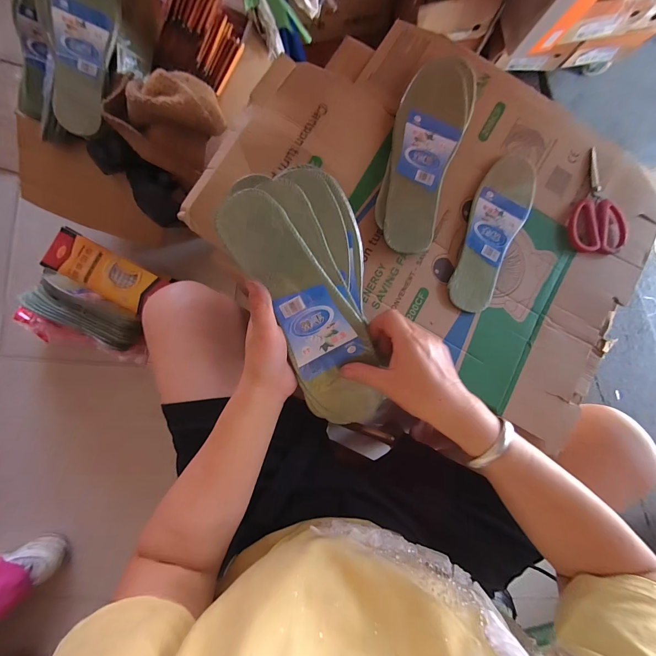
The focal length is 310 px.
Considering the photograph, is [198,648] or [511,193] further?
[511,193]

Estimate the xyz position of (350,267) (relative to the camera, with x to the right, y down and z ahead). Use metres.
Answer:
(0.024, -0.063, 0.327)

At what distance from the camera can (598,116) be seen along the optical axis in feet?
3.041

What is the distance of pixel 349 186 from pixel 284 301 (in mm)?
190

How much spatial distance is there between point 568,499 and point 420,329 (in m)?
0.190

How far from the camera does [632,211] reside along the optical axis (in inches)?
16.55

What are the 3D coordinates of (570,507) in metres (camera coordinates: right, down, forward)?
(0.206, 0.153, 0.264)

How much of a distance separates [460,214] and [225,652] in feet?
1.547

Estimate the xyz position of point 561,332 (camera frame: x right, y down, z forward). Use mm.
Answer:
(308, 6, 411)

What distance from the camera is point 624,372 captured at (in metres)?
0.967

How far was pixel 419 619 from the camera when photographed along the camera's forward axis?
215 mm

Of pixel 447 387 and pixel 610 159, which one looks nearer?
pixel 447 387

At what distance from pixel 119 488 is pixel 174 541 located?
0.894 m

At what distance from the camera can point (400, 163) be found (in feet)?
1.299

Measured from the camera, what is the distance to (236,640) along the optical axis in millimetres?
189

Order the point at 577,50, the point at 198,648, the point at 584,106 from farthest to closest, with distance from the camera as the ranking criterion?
the point at 584,106, the point at 577,50, the point at 198,648

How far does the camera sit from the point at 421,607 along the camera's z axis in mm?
220

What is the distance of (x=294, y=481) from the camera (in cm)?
40.7

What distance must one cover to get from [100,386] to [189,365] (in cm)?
68.4

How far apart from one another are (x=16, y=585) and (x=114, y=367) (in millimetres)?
513

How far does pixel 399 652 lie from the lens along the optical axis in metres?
0.201

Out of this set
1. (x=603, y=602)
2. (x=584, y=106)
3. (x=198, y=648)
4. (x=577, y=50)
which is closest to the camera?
(x=198, y=648)
